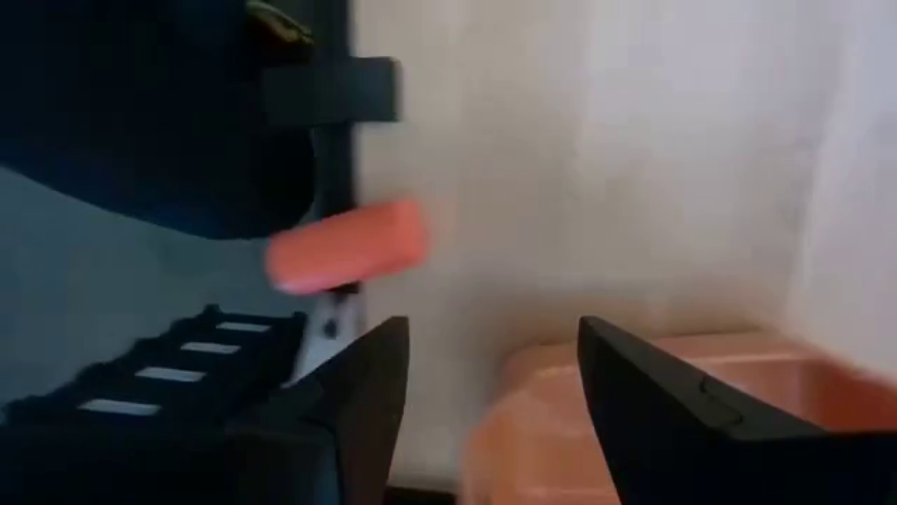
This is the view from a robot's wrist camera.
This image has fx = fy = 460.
How much lateral travel brings the tool tip in line with the orange bin @ (551,432), in centimeters?
3.5 to the right
How far is the orange bin @ (551,432) beyond where the jaws currently end, along the gripper axis, in centimeters? Number only.
7.1
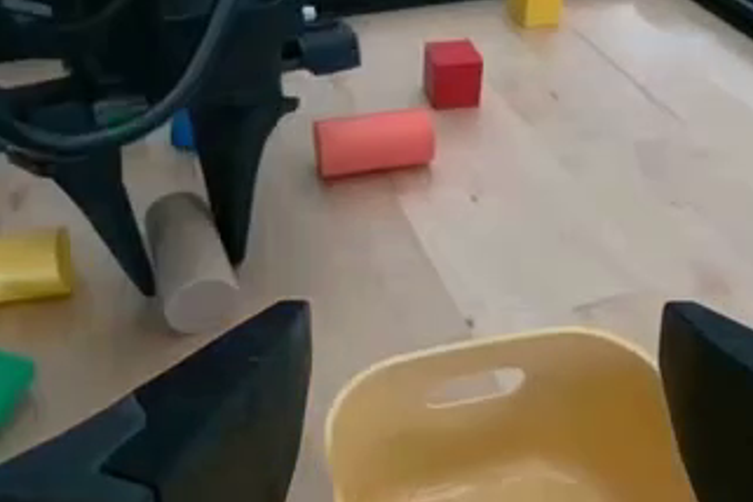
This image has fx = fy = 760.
How much lateral travel brings the tool tip in line with the yellow bin @ (503,451), in centimeters?
1.9 to the right
How far is the yellow bin @ (503,451) beyond where the jaws currently end, along the gripper axis, in centimeters? Number only.
11.5
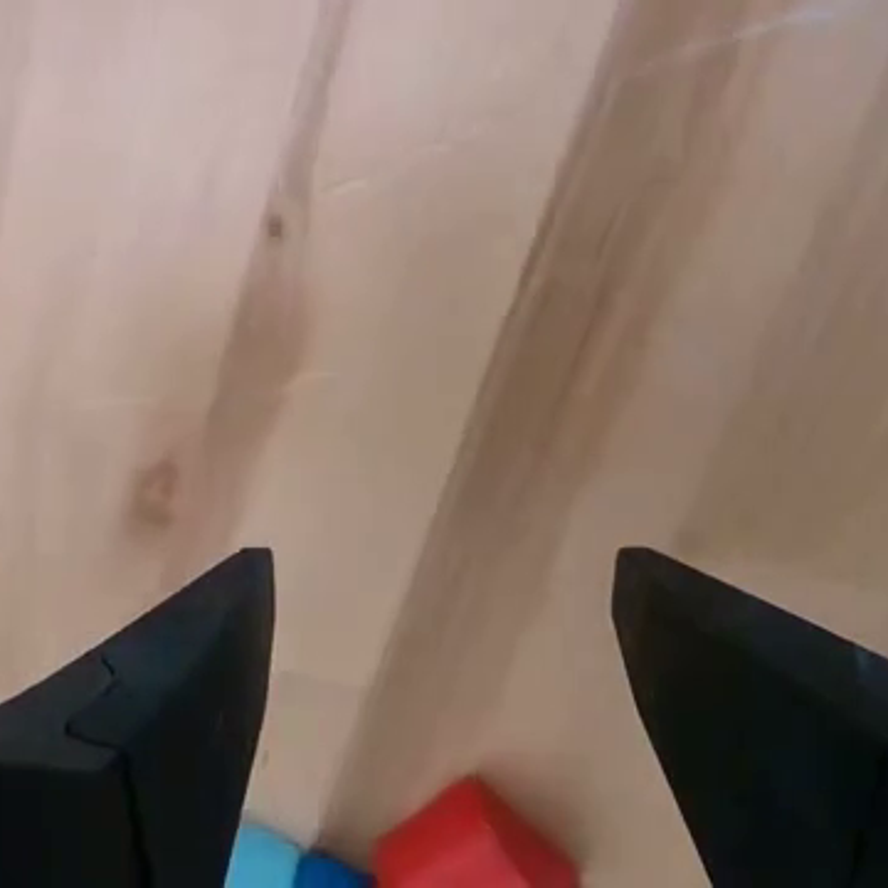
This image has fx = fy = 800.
How much lateral travel brings the tool tip in line with the red block @ (469,839), in centimeters?
1.1 to the right
How far is the red block @ (469,839) beyond where the jaws currently end, along the gripper axis, in centimeters? Number only.
2.7
